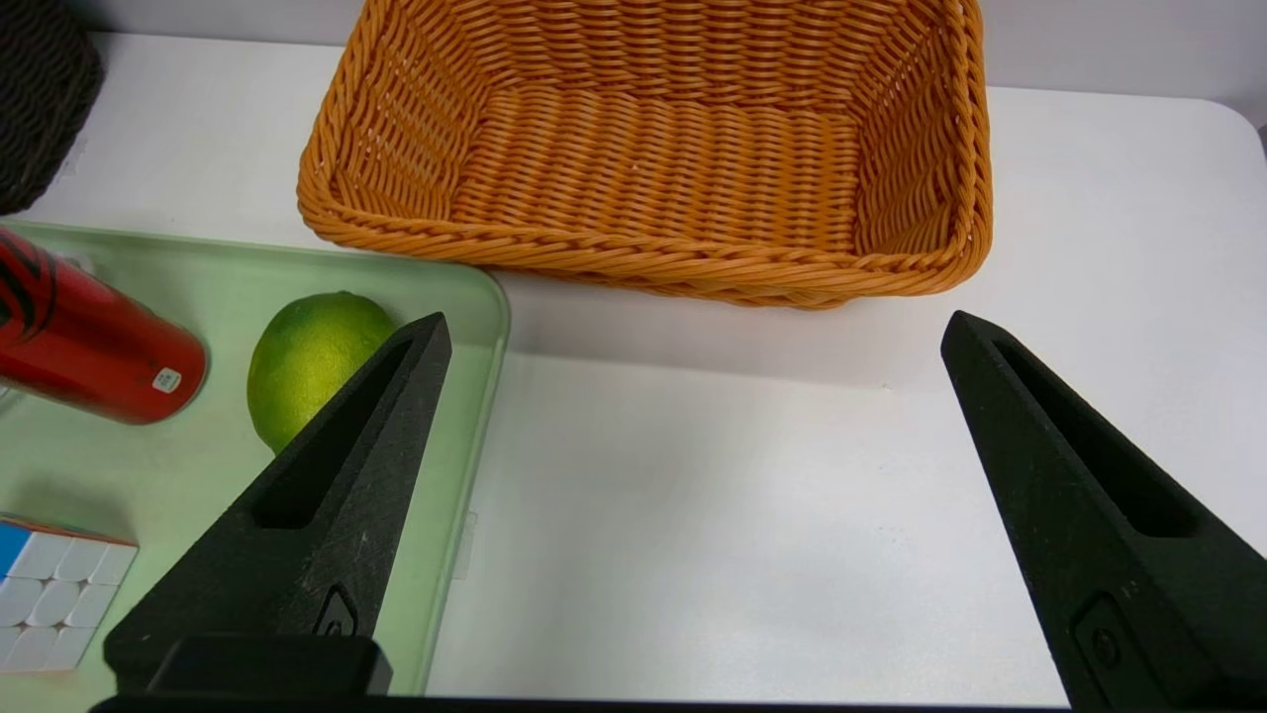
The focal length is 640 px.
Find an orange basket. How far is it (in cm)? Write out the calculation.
Location: (643, 258)
Edges: (302, 154), (990, 154)
Span in the image = 990 − 302 = 688 px
Actual span ≈ 29.7 cm
Depth = focal length × actual span / span in the image = 640 × 29.7 / 688 = 27.6 cm
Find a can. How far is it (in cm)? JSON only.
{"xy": [90, 348], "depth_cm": 27.4}
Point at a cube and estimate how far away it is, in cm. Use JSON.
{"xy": [49, 584], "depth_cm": 26.7}
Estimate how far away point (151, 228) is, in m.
0.383
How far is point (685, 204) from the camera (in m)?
0.359
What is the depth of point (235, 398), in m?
0.336
